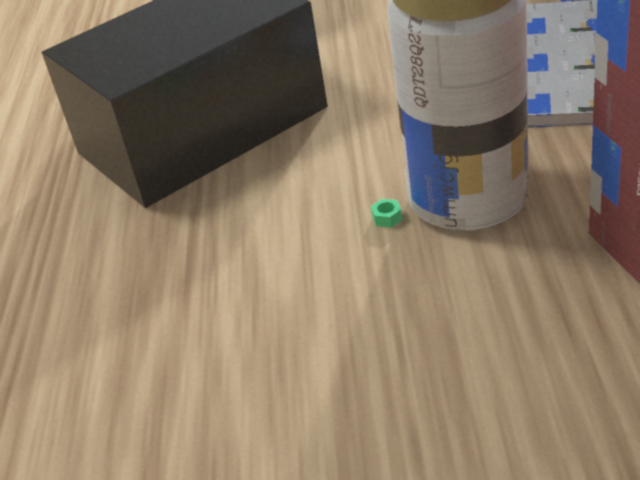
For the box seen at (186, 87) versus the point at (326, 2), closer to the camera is the box seen at (186, 87).
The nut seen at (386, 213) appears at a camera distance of 57.9 centimeters.
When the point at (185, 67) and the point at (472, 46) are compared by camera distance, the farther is the point at (185, 67).
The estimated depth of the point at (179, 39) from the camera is 62.6 centimeters.
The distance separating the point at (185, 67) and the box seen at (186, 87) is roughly 1.3 centimeters.
